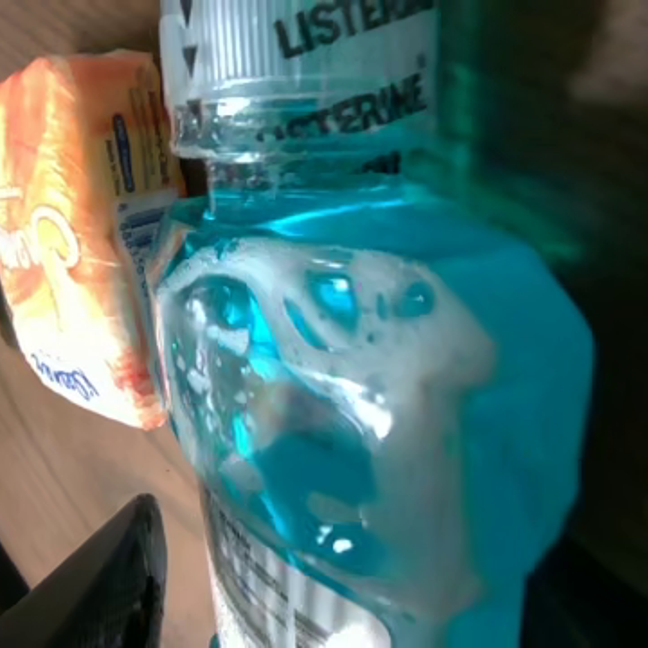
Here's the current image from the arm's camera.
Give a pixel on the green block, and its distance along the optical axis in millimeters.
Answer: I'd need a view that shows the green block, and this one doesn't.
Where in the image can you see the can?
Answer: I can't spot any can.
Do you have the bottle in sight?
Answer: yes
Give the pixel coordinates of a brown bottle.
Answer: I can't answer that: there isn't a brown bottle in the photo.
